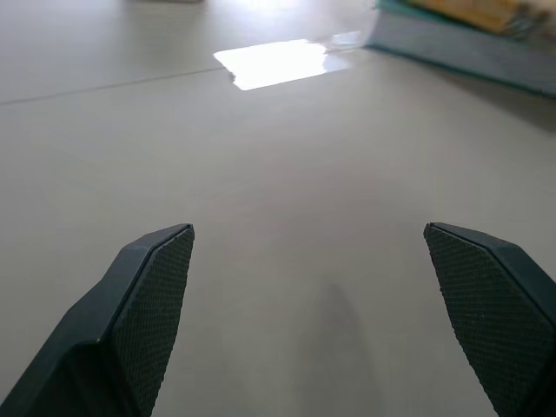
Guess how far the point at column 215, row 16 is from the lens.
About 302 millimeters.
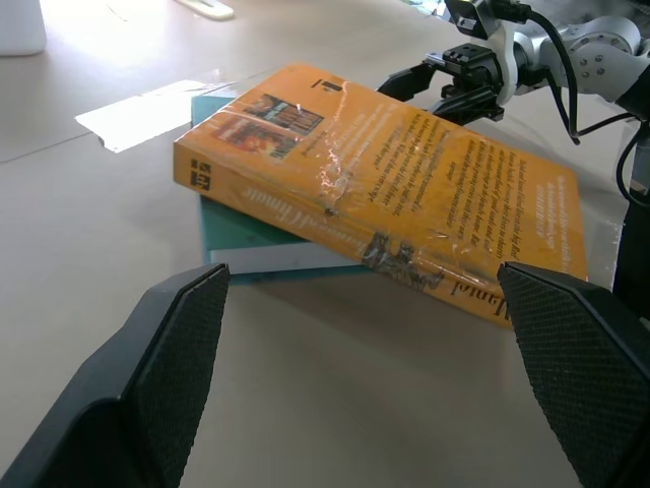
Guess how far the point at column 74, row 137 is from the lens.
About 295 millimeters.
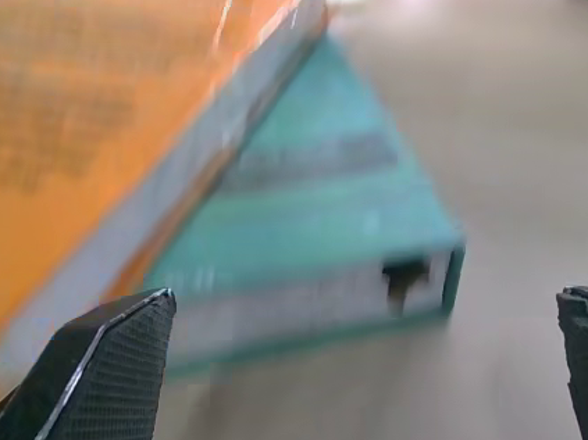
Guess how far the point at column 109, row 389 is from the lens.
About 71 millimeters.
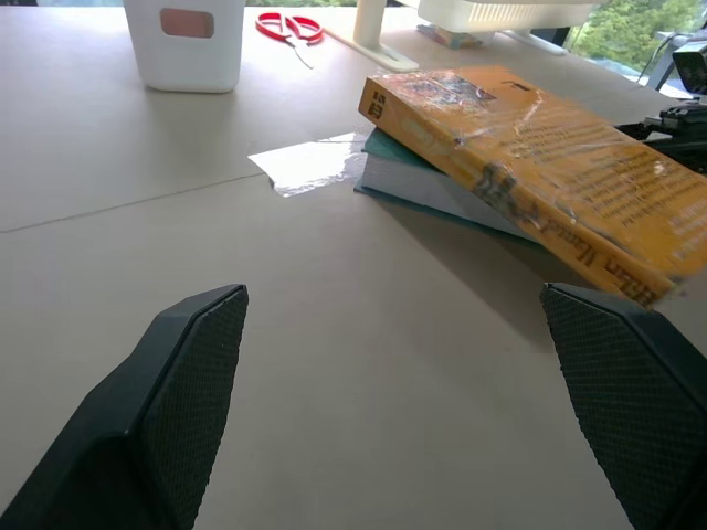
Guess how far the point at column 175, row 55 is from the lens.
About 350 millimeters.
